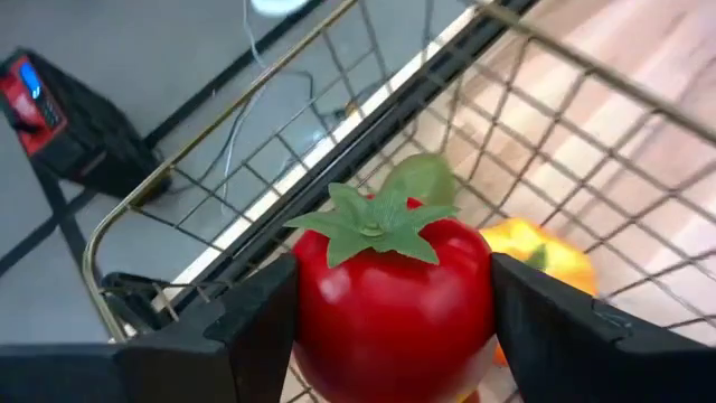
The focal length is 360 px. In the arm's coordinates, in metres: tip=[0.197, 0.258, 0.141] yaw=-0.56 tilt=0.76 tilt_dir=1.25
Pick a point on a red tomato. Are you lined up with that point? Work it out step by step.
Red tomato: at (396, 320)
Where the gripper would land, going straight down: (394, 268)
Offset right in the image ≈ 0.003 m
Offset up in the image ≈ -0.017 m
Image right, in the arm's axes = (cos(yaw), sin(yaw)) = (cos(-0.56), sin(-0.56)) = (0.847, -0.531)
Image up, in the arm's axes = (-sin(yaw), cos(yaw)) = (0.531, 0.847)
Move = offset right · image right + offset up · image up = 0.003 · (0.847, -0.531) + (-0.017) · (0.531, 0.847) = (-0.006, -0.016) m
New position = tip + move = (0.197, 0.258) + (-0.006, -0.016) = (0.191, 0.242) m
Distance to move = √((-0.006)² + (-0.016)²) = 0.017 m
Lined up (within 0.02 m)? 0.017 < 0.02, so yes
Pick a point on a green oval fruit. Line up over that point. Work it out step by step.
Green oval fruit: at (423, 171)
Where the gripper would land, going straight down: (394, 268)
Offset right in the image ≈ 0.007 m
Offset up in the image ≈ 0.082 m
Image right, in the arm's axes = (cos(yaw), sin(yaw)) = (cos(-0.56), sin(-0.56)) = (0.847, -0.531)
Image up, in the arm's axes = (-sin(yaw), cos(yaw)) = (0.531, 0.847)
Move = offset right · image right + offset up · image up = 0.007 · (0.847, -0.531) + 0.082 · (0.531, 0.847) = (0.049, 0.066) m
New position = tip + move = (0.197, 0.258) + (0.049, 0.066) = (0.246, 0.324) m
Distance to move = √(0.049² + 0.066²) = 0.082 m
Lined up to begin with (within 0.02 m)? 0.082 ≥ 0.02, so no
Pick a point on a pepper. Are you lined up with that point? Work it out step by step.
Pepper: at (516, 239)
Where the gripper would land, going straight down: (394, 268)
Offset right in the image ≈ 0.053 m
Offset up in the image ≈ 0.031 m
Image right, in the arm's axes = (cos(yaw), sin(yaw)) = (cos(-0.56), sin(-0.56)) = (0.847, -0.531)
Image up, in the arm's axes = (-sin(yaw), cos(yaw)) = (0.531, 0.847)
Move = offset right · image right + offset up · image up = 0.053 · (0.847, -0.531) + 0.031 · (0.531, 0.847) = (0.061, -0.002) m
New position = tip + move = (0.197, 0.258) + (0.061, -0.002) = (0.258, 0.256) m
Distance to move = √(0.061² + (-0.002)²) = 0.061 m
Lined up (within 0.02 m)? 0.061 ≥ 0.02, so no
